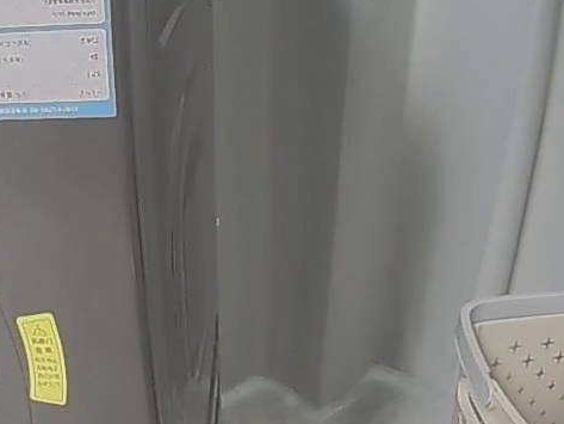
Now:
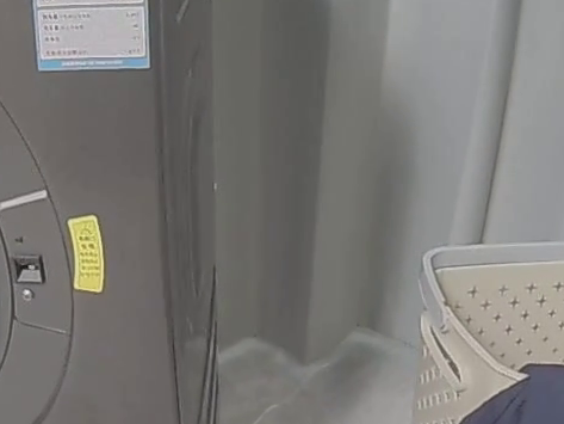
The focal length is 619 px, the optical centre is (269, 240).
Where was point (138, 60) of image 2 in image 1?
[98, 102]
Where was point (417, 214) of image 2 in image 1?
[444, 244]
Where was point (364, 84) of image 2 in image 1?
[386, 101]
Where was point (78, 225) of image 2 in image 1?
[28, 324]
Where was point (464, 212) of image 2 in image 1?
[496, 243]
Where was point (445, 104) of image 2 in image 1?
[477, 123]
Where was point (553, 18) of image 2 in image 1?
out of view
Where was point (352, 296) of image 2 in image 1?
[370, 333]
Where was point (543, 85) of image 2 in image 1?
out of view
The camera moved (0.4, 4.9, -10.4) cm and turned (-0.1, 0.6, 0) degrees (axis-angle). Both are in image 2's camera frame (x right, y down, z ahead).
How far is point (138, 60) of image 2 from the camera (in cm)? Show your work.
In image 1: (98, 102)
Lens distortion: too large to triangulate
Estimated depth ~ 34.4 cm
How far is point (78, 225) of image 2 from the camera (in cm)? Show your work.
In image 1: (28, 324)
Lens distortion: too large to triangulate
Estimated depth ~ 38.6 cm
